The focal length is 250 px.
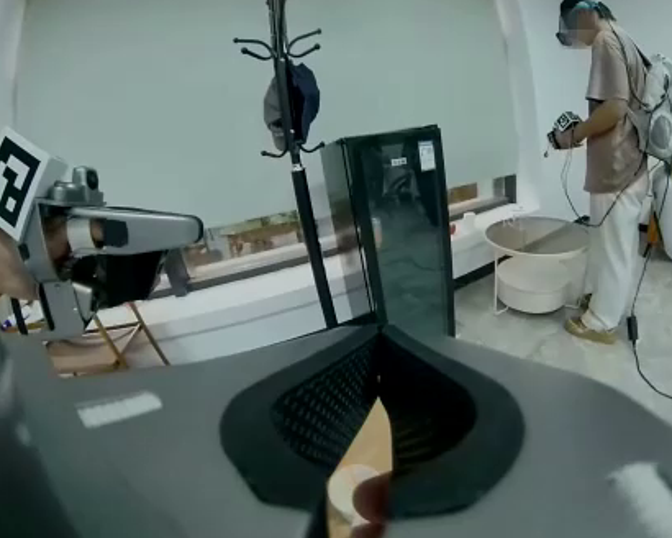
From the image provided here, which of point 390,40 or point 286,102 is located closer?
point 286,102

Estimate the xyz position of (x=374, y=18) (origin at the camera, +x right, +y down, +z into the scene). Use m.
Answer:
(0.157, -1.384, 0.928)

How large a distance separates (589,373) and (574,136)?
0.994 meters

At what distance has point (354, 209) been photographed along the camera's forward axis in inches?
31.33

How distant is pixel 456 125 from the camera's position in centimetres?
128.1

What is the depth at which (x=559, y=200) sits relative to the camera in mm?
1486

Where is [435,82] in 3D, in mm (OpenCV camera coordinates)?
(584, -1123, 1143)

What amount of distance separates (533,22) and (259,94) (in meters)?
2.080

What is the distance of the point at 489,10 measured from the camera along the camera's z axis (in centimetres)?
95.2

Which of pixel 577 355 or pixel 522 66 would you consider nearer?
pixel 577 355

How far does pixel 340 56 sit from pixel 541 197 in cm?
175.4

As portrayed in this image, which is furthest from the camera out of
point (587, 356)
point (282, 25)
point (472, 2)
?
point (472, 2)

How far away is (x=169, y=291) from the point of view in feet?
4.647

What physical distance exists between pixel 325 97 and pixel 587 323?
5.766ft

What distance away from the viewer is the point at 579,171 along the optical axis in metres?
1.433

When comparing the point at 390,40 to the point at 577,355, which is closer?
the point at 577,355

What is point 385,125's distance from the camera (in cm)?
120.6

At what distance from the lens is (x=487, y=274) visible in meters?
1.591

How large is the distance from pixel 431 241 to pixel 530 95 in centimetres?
151.2

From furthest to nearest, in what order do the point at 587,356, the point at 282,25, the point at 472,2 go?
the point at 472,2 > the point at 587,356 > the point at 282,25

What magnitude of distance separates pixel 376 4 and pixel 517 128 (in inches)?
55.06

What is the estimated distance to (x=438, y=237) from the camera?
0.901 metres

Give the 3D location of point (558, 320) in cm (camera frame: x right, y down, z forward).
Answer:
(113.5, 35.0, 102.4)
